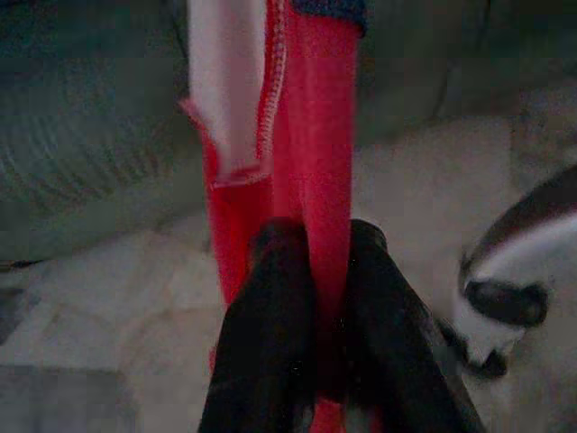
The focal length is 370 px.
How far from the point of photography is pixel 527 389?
579 millimetres

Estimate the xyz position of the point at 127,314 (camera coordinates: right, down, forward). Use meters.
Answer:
(-0.335, 0.202, 0.754)

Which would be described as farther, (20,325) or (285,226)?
(20,325)

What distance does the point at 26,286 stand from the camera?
2.680 ft

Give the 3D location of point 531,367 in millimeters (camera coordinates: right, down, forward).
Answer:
(393, 245, 590)

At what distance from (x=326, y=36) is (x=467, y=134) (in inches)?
36.99

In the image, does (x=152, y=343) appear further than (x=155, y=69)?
Yes

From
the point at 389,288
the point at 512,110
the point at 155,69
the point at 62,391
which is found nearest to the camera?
the point at 389,288

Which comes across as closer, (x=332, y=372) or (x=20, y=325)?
(x=332, y=372)

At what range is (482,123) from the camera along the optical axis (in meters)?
0.89

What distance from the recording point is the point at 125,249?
82.9cm

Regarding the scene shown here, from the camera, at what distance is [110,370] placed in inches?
27.72

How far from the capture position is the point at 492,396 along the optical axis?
0.57 m

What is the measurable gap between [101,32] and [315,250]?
57.7 cm

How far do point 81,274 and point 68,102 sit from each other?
0.47 metres

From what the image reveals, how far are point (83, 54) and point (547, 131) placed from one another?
973mm

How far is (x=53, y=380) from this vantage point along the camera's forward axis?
2.319 feet

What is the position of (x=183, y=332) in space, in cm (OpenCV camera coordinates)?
(-21.0, 22.9, 72.3)

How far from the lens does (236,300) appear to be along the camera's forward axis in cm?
6.2

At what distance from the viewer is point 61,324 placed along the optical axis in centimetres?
76.2

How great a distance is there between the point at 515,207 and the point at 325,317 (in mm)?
365

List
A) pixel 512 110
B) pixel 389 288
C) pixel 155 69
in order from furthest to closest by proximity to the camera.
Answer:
pixel 512 110, pixel 155 69, pixel 389 288

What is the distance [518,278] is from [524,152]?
0.65 m
